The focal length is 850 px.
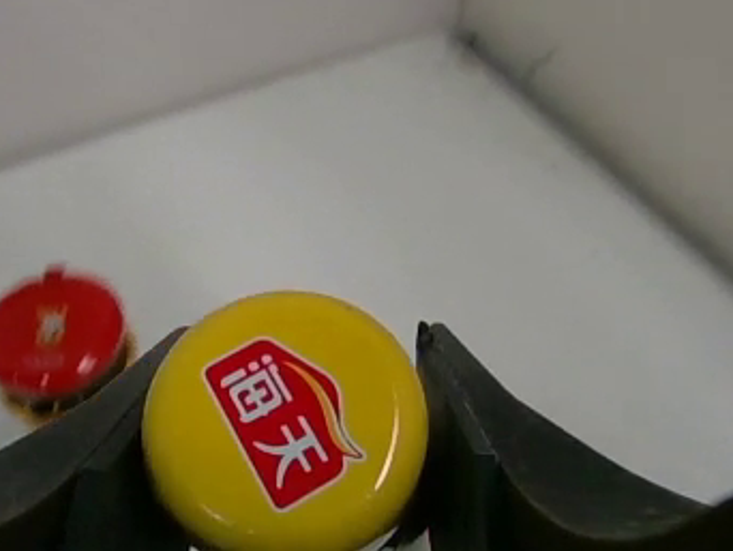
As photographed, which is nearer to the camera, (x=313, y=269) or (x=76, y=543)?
(x=76, y=543)

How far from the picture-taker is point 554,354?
1.776 feet

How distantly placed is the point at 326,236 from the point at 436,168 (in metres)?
0.11

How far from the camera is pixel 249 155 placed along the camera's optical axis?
66.8 cm

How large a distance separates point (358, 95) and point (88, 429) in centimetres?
64.9

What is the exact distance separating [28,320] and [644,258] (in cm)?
41.0

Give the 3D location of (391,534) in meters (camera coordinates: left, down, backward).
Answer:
(-0.003, 0.030, -0.100)

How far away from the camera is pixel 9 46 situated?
59.7 centimetres

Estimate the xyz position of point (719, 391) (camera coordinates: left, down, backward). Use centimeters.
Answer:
(-21.5, 7.0, -52.5)

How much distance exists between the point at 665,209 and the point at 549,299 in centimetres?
12.6

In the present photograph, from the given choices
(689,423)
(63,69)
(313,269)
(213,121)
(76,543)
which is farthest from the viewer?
(213,121)

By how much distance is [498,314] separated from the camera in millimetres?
562

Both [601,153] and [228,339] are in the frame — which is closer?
[228,339]

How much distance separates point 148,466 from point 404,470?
2.9 cm

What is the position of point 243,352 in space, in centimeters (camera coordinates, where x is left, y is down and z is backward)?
(1.4, 0.9, -10.0)

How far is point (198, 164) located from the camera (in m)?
0.66

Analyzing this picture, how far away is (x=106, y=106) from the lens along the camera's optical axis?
0.67m

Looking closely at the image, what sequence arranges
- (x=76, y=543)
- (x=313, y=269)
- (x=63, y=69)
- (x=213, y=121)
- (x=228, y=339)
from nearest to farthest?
(x=76, y=543) → (x=228, y=339) → (x=313, y=269) → (x=63, y=69) → (x=213, y=121)

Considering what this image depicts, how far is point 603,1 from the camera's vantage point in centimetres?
59.3

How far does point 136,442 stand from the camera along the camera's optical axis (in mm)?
96

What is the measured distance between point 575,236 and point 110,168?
35.8 cm

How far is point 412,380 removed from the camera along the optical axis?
0.10 metres

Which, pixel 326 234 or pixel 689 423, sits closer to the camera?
pixel 689 423
